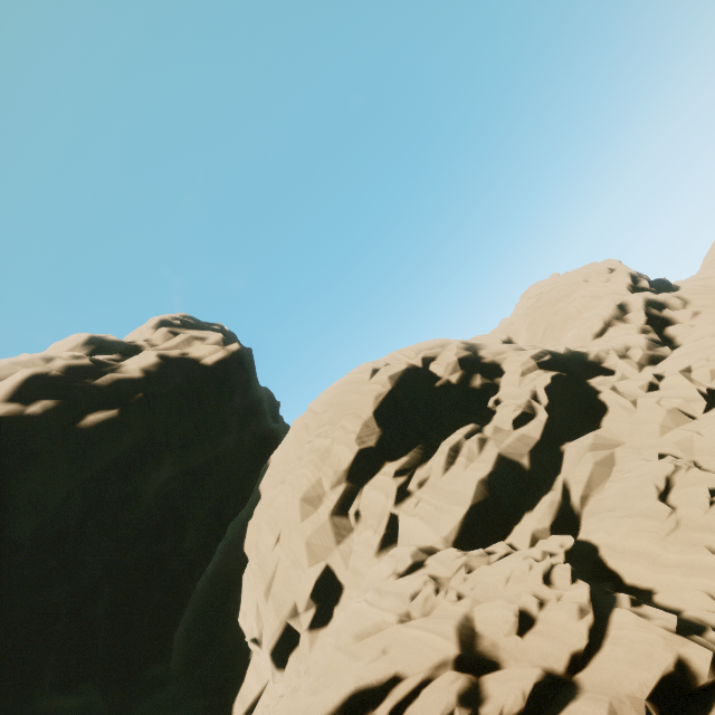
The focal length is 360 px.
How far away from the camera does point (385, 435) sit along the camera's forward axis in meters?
15.0

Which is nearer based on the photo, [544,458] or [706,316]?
[544,458]

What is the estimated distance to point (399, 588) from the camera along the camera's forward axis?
9.36 m

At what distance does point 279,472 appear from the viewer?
1956cm

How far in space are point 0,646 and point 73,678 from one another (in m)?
3.24

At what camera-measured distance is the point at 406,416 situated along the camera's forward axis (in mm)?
16125

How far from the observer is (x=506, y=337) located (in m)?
40.1

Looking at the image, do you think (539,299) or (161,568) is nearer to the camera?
(161,568)

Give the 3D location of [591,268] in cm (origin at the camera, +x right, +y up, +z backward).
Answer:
(2488, 944, -3800)

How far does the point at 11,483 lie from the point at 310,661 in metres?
18.3

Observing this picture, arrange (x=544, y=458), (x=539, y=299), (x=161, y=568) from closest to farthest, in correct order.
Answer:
(x=544, y=458)
(x=161, y=568)
(x=539, y=299)

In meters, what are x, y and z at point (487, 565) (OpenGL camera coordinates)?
(3.62, -5.79, -9.94)

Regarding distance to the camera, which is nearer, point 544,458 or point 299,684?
point 299,684

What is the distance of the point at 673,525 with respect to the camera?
9352 mm

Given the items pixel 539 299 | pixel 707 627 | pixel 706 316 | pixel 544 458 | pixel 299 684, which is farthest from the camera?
pixel 539 299

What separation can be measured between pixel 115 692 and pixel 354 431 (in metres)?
14.9

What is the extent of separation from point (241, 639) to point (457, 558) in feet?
35.3

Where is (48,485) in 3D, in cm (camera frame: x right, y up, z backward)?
(-1684, -697, -1948)

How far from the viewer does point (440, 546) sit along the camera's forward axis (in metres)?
11.3

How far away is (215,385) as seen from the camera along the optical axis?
29938mm

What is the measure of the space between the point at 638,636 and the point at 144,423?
2622cm

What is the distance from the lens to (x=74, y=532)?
1914 cm

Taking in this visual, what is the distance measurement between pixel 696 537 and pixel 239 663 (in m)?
16.2
